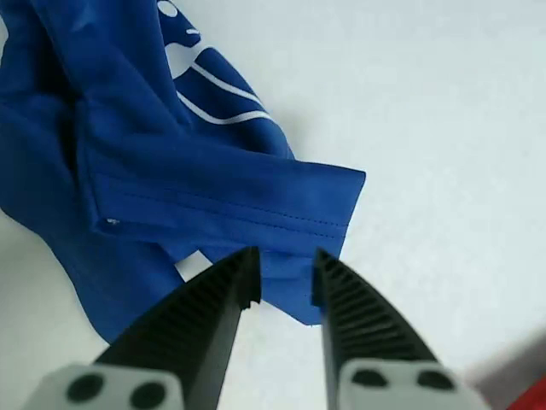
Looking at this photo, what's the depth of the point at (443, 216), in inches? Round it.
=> Approximately 10 in.
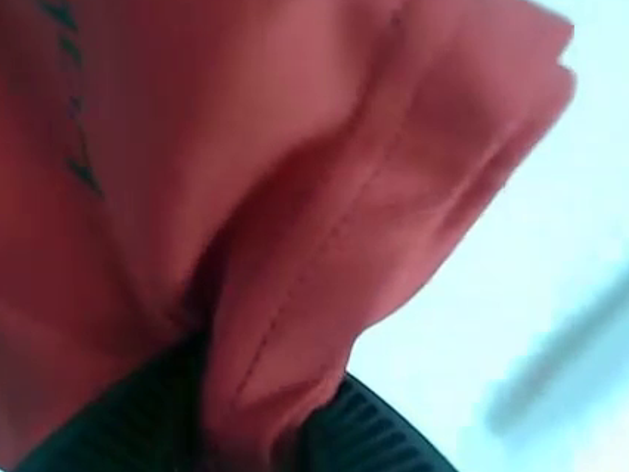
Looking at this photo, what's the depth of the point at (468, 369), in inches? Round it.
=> Approximately 8 in.
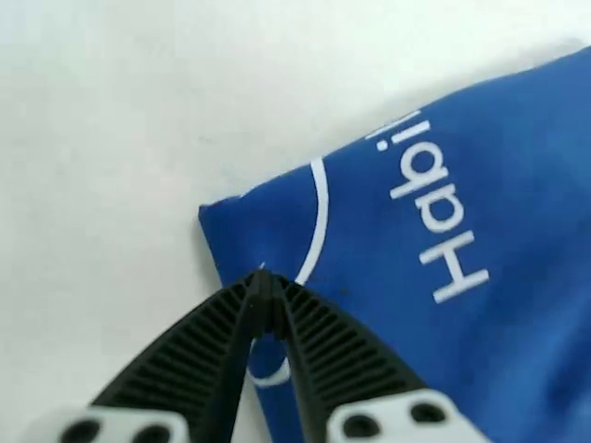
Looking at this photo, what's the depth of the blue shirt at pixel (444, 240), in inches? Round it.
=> Approximately 5 in.
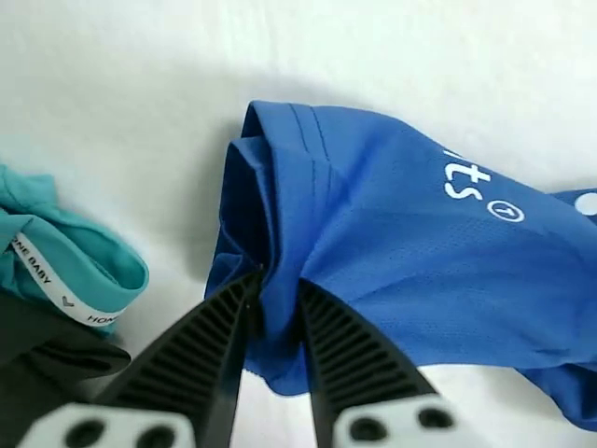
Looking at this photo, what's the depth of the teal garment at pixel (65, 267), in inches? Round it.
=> Approximately 6 in.
